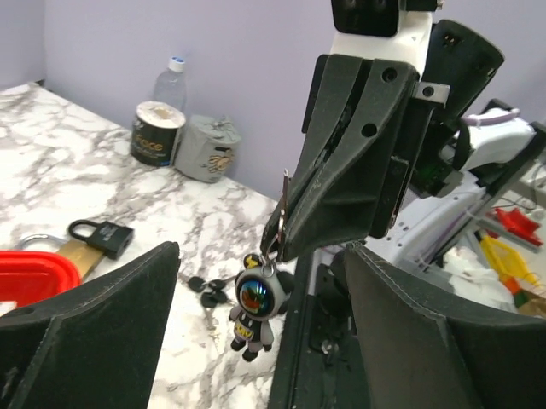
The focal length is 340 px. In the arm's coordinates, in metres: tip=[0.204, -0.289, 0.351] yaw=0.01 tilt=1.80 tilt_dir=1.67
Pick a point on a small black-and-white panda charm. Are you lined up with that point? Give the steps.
Small black-and-white panda charm: pixel (264, 289)
Going straight down, the gripper lands at: (246, 279)
Error right in the image ≈ 0.009 m
Error up in the image ≈ -0.003 m
Image right, in the arm's axes = (cos(yaw), sin(yaw)) = (cos(0.01), sin(0.01)) = (1.000, 0.010)
Image up, in the arm's axes = (-sin(yaw), cos(yaw)) = (-0.010, 1.000)
Move = error right * image right + error up * image up = 0.009 * (1.000, 0.010) + (-0.003) * (-0.010, 1.000) = (0.009, -0.003) m
New position = tip + move = (0.204, -0.289) + (0.009, -0.003) = (0.213, -0.292) m
Length of the move = sqrt(0.009^2 + (-0.003)^2) = 0.009 m
Lined up (within 0.02 m)? 0.009 < 0.02, so yes
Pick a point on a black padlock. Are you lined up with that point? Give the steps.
Black padlock: pixel (111, 238)
Going straight down, the gripper lands at: (246, 279)
Error right in the image ≈ -0.138 m
Error up in the image ≈ 0.271 m
Image right, in the arm's axes = (cos(yaw), sin(yaw)) = (cos(0.01), sin(0.01)) = (1.000, 0.010)
Image up, in the arm's axes = (-sin(yaw), cos(yaw)) = (-0.010, 1.000)
Move = error right * image right + error up * image up = -0.138 * (1.000, 0.010) + 0.271 * (-0.010, 1.000) = (-0.141, 0.270) m
New position = tip + move = (0.204, -0.289) + (-0.141, 0.270) = (0.063, -0.019) m
Length of the move = sqrt((-0.141)^2 + 0.270^2) = 0.305 m
Lined up (within 0.02 m)? 0.305 >= 0.02, so no
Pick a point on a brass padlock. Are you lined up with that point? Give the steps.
Brass padlock: pixel (84, 256)
Going straight down, the gripper lands at: (246, 279)
Error right in the image ≈ -0.160 m
Error up in the image ≈ 0.233 m
Image right, in the arm's axes = (cos(yaw), sin(yaw)) = (cos(0.01), sin(0.01)) = (1.000, 0.010)
Image up, in the arm's axes = (-sin(yaw), cos(yaw)) = (-0.010, 1.000)
Move = error right * image right + error up * image up = -0.160 * (1.000, 0.010) + 0.233 * (-0.010, 1.000) = (-0.162, 0.231) m
New position = tip + move = (0.204, -0.289) + (-0.162, 0.231) = (0.042, -0.058) m
Length of the move = sqrt((-0.162)^2 + 0.231^2) = 0.282 m
Lined up (within 0.02 m)? 0.282 >= 0.02, so no
